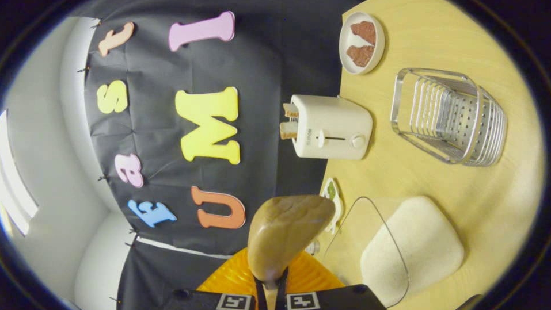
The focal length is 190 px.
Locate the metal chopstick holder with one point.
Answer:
[449,115]

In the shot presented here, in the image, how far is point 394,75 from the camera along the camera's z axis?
28.6 cm

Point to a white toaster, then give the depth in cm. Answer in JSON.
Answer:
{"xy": [334, 127], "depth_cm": 35.1}

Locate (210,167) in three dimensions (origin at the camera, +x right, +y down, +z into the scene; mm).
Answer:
(-305, 62, 827)

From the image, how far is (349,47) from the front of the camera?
420 millimetres

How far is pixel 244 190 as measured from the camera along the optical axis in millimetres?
847

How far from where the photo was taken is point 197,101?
0.688 meters

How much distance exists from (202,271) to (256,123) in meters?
1.074

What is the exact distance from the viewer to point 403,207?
0.260m

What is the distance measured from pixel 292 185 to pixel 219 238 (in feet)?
1.893

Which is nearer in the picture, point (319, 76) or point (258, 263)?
point (258, 263)

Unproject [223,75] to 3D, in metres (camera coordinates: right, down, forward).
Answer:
(-0.193, -0.349, 0.622)

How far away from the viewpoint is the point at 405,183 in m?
0.266

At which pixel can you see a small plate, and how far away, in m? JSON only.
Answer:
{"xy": [360, 42], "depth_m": 0.371}

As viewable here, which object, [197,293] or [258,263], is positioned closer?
[197,293]

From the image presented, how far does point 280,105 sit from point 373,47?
41.4cm

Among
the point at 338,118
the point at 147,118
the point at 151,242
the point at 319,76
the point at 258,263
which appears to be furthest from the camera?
the point at 151,242

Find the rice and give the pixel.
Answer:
(411, 248)

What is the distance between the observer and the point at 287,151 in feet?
2.448

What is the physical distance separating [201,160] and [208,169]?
0.211 feet

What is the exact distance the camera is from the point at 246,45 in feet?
1.823

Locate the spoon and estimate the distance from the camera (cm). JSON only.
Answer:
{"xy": [287, 230], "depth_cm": 8.0}
